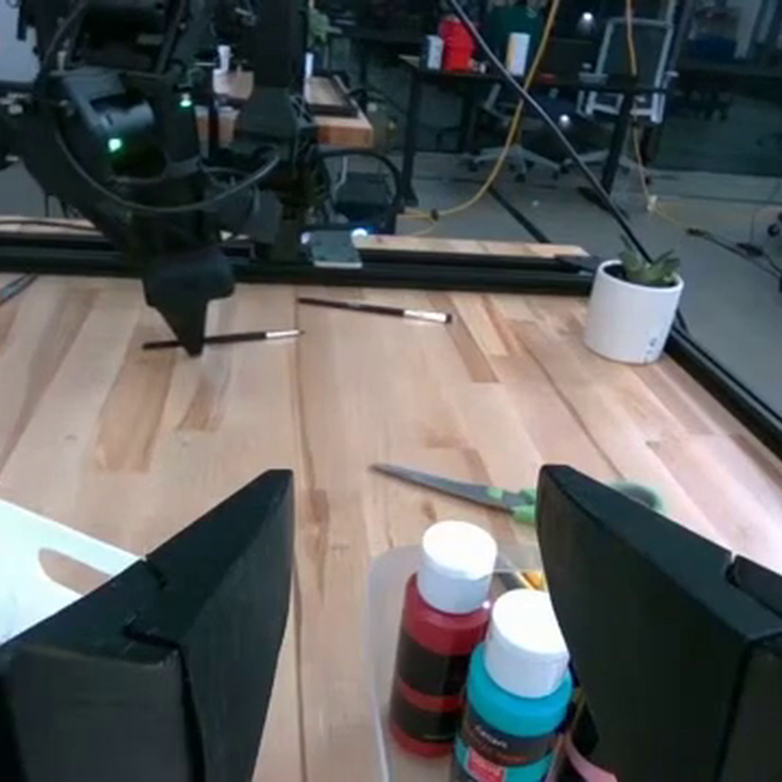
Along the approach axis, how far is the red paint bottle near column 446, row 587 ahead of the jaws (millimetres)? 107 millimetres
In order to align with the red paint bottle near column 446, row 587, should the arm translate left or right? right
